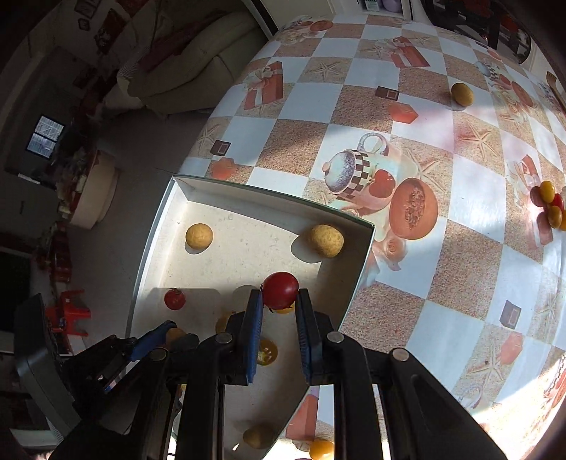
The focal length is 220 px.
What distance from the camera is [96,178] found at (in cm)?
134.1

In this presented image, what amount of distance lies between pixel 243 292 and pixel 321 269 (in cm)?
7.1

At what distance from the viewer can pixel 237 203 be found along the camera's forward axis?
0.211 meters

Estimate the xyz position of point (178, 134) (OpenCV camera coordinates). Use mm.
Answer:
(-682, -737, 1267)

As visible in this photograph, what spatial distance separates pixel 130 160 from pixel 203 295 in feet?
6.535

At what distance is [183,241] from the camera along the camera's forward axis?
23.3 cm

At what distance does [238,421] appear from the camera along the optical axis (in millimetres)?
164

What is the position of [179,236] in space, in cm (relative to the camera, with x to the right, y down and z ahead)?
(-11.4, -0.6, 23.7)

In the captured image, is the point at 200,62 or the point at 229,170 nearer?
the point at 229,170

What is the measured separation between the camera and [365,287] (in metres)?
0.154

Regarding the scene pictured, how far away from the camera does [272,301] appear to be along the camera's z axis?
11.6 centimetres

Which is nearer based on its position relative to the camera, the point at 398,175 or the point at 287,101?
the point at 398,175

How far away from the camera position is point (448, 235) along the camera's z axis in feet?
0.434

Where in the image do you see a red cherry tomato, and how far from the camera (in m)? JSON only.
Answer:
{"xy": [280, 290], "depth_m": 0.115}

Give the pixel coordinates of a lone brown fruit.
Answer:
[462,94]

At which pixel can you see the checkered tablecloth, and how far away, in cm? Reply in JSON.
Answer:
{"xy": [354, 106], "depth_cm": 18.6}

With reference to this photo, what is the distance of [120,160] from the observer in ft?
5.501

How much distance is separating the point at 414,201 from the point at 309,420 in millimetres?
209

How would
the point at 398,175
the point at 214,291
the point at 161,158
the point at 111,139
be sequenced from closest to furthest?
the point at 398,175
the point at 214,291
the point at 161,158
the point at 111,139

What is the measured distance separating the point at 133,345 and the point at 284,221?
0.601 ft
